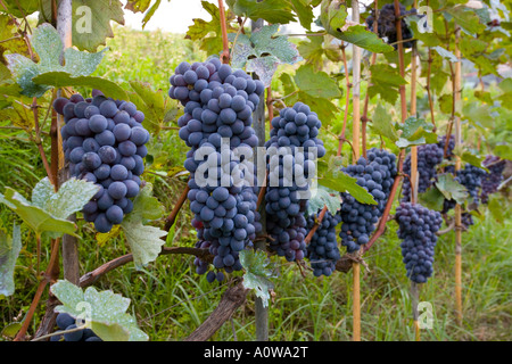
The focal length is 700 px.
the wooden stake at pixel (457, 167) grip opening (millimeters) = 13
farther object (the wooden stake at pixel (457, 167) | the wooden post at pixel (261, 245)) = wooden stake
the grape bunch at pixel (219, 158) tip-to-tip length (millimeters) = 225
